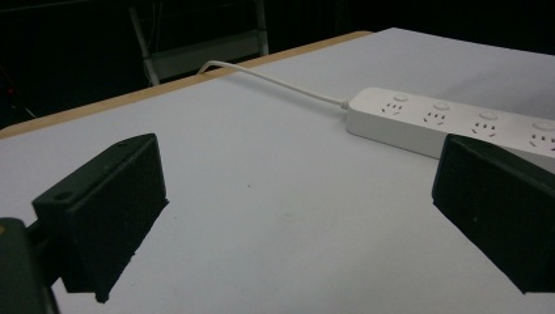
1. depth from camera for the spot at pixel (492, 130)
259 millimeters.
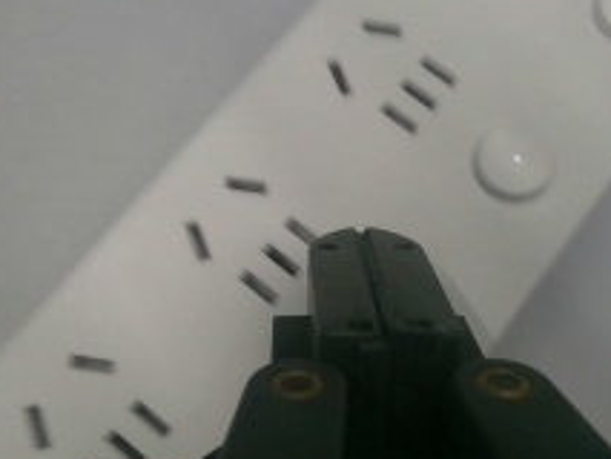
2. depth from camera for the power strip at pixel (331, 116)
122 millimeters.
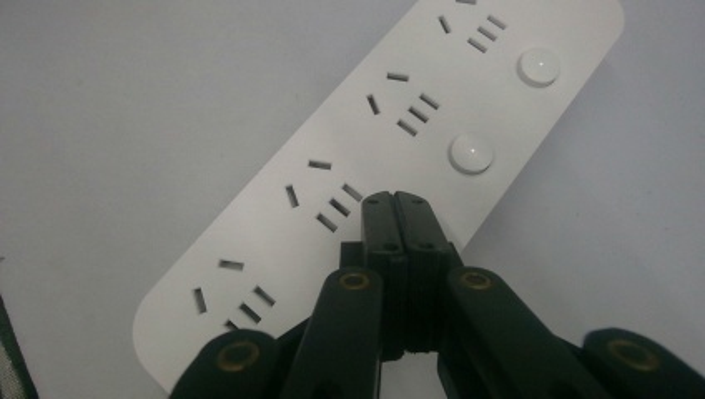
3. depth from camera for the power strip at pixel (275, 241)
115 millimeters.
